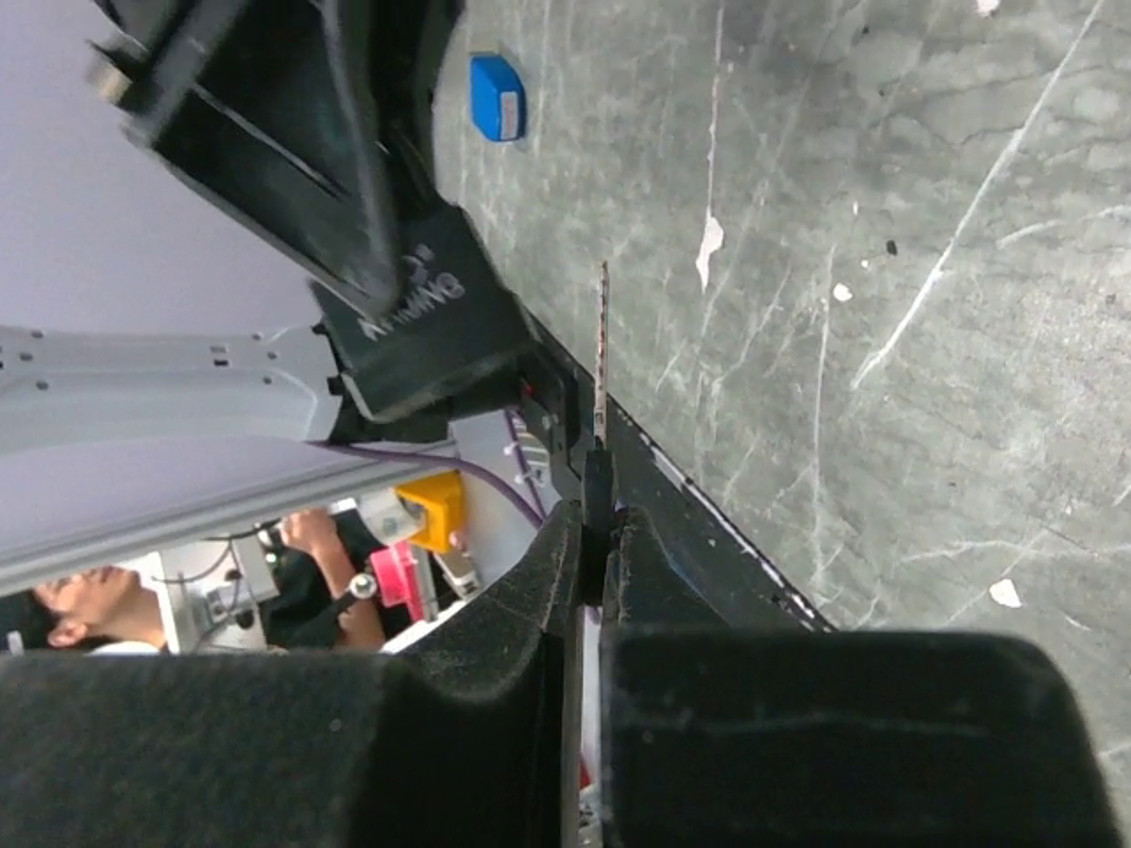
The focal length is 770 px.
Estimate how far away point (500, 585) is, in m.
0.10
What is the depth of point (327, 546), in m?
1.56
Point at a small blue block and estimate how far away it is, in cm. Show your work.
Position in the image: (497, 98)
Edges: (498, 55), (498, 142)
Size in pixels = 142 − 55 = 87 px
Real size ≈ 5.3 cm
Distance = focal length × real size ÷ size in pixels = 770 × 5.3 ÷ 87 = 46.9 cm
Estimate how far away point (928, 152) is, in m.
0.21
